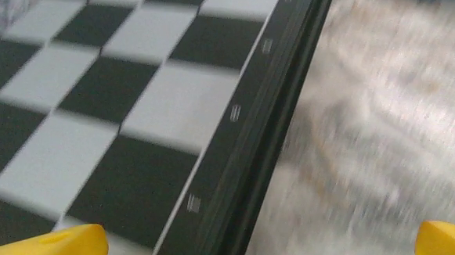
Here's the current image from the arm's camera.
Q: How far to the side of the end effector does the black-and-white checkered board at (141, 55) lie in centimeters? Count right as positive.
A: -5.7
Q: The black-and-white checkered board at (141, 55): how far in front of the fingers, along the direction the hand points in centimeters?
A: 8.4
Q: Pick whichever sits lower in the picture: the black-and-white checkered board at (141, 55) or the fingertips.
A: the fingertips
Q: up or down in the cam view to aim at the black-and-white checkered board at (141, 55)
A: up
